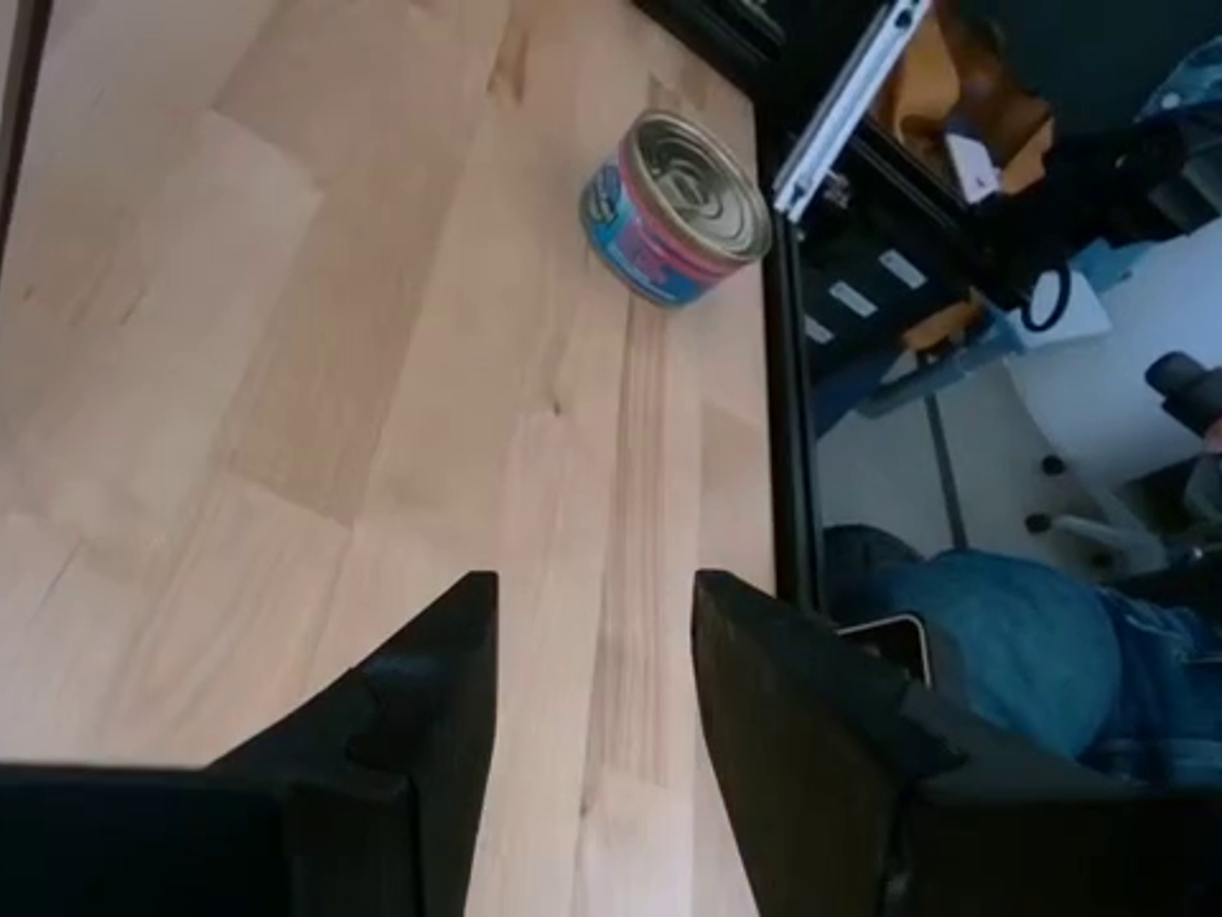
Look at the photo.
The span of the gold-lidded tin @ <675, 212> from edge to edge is 7.3 centimeters.
